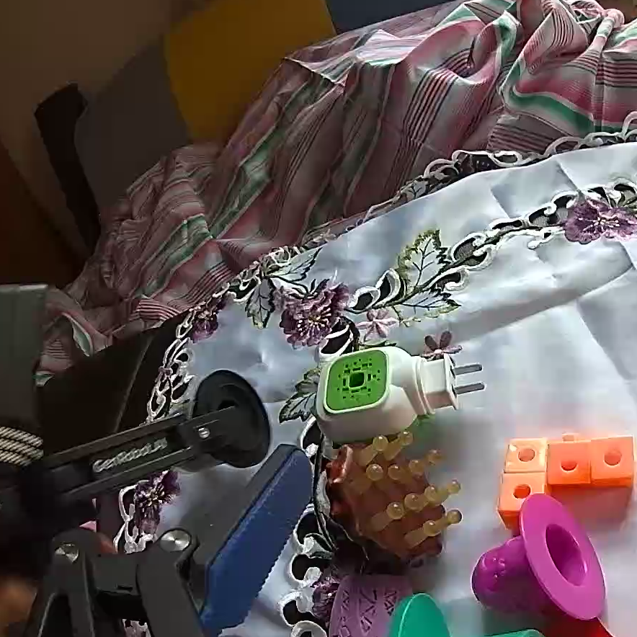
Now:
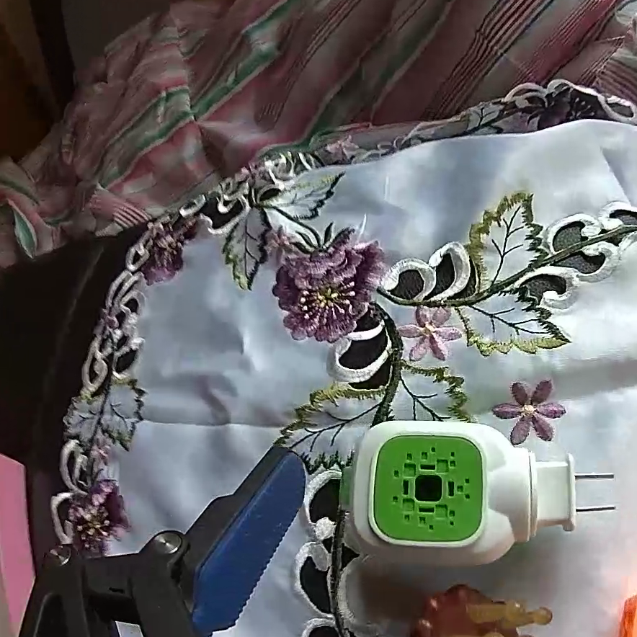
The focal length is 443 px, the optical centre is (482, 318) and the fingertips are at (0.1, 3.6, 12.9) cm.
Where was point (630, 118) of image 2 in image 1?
[515, 162]
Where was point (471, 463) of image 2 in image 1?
[381, 362]
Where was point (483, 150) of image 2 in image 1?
[409, 211]
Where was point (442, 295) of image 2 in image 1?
[383, 301]
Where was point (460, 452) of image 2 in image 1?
[374, 358]
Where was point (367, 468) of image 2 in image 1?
[325, 380]
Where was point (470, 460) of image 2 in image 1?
[380, 360]
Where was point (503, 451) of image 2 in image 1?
[400, 355]
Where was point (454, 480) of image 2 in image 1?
[371, 373]
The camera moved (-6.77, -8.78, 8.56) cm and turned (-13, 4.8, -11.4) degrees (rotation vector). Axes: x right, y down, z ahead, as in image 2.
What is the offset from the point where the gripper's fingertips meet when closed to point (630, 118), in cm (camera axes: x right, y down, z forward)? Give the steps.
In image 1: (515, 162)
Lens distortion: too large to triangulate
Depth by eye ~ 27.5 cm
Right of the camera ~ 10.3 cm
Down from the camera ~ -14.0 cm
From the fingertips = (right, down, depth) - fingertips = (10.3, -14.0, 27.5) - (0.1, 3.6, 12.9) = (10.2, -17.6, 14.6) cm
Would the fingertips close on that exact spot? no
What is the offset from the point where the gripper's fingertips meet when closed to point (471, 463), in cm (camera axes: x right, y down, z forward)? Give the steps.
In image 1: (381, 362)
Lens distortion: small
Corrected for the turn = (381, 362) rotated by (13, -4.8, 11.4) degrees = (343, 236)
Disparity in y = 236 - 463 = -227 px
Pixels from centre = 236 - 318 = -82 px
Depth = (focal length * move down - pixels from centre * move ahead) / disparity = (443 * (-8.78) - (-82) * 8.56) / (-227) = (-3889.54 - (-701.92)) / (-227) = -3187.62 / (-227) = 14.0 cm
Right of the camera ~ -0.4 cm
Down from the camera ~ 4.8 cm
From the fingertips = (right, down, depth) - fingertips = (-0.4, 4.8, 14.0) - (0.1, 3.6, 12.9) = (-0.5, 1.2, 1.1) cm
Would the fingertips close on that exact spot? maybe
